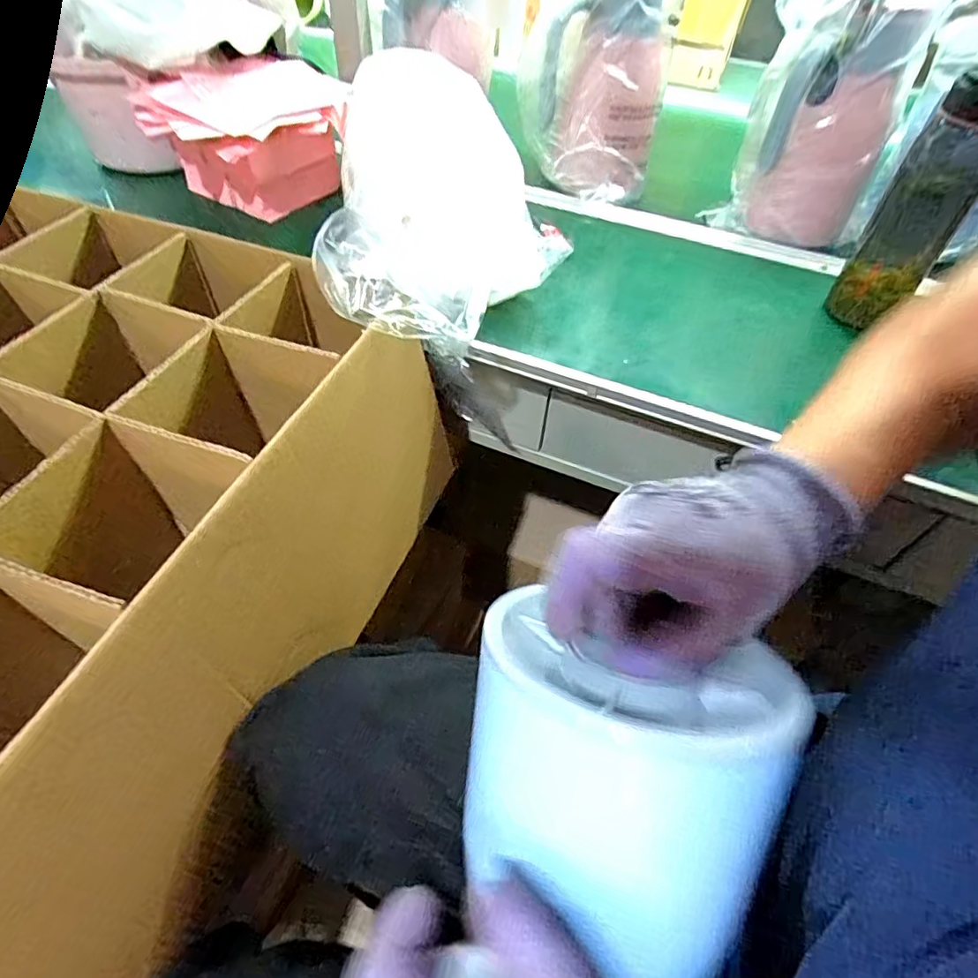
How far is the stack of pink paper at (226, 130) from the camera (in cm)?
70.7
